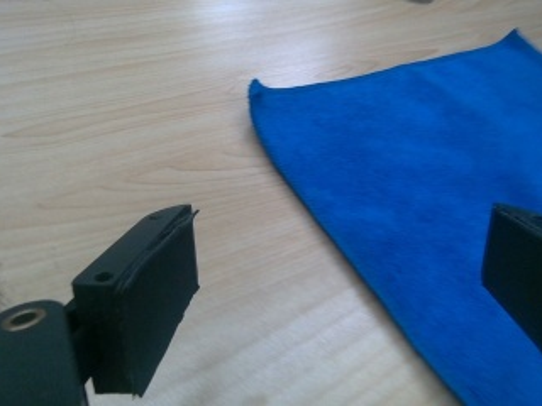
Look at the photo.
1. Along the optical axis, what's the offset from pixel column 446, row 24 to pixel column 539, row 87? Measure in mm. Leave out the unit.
-61
